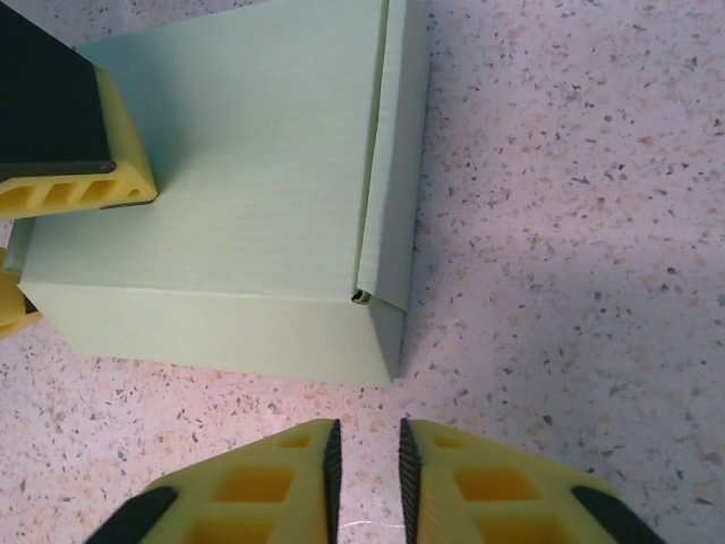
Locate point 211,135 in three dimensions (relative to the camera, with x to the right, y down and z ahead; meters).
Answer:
(-0.049, -0.046, 0.143)

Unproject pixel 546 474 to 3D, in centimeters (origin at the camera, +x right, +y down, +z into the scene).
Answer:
(2.7, 2.9, 6.6)

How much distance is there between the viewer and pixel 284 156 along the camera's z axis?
13.1 centimetres

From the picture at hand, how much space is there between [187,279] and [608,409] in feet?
0.424

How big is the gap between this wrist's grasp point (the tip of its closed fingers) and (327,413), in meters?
0.066

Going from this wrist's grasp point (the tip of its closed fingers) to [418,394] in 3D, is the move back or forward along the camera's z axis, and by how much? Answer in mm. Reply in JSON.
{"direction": "forward", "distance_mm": 54}

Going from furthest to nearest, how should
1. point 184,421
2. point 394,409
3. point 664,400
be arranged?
point 184,421
point 394,409
point 664,400

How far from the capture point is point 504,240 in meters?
0.147

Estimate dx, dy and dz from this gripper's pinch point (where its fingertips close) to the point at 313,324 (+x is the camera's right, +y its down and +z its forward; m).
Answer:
(-0.016, -0.021, 0.034)

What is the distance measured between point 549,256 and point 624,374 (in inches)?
1.60

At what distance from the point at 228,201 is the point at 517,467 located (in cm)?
10.7

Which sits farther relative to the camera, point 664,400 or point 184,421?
point 184,421

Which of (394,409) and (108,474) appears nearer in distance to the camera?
(394,409)

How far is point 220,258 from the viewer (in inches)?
5.14

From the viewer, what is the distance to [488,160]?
0.508 ft

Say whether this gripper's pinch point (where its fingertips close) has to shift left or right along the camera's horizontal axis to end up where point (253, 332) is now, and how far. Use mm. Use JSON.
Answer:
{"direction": "left", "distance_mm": 36}

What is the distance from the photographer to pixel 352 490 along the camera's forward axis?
14.7 cm

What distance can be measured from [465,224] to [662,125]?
0.068 meters

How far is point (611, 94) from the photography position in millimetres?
145

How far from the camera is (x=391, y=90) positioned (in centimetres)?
12.8

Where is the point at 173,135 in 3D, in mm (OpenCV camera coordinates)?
(-64, -47, 148)

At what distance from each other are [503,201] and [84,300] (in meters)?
0.148

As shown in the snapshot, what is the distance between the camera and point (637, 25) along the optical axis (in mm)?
147

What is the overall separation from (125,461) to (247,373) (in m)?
0.072

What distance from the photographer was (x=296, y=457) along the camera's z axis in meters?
0.072

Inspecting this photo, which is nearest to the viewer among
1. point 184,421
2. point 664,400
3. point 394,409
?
point 664,400
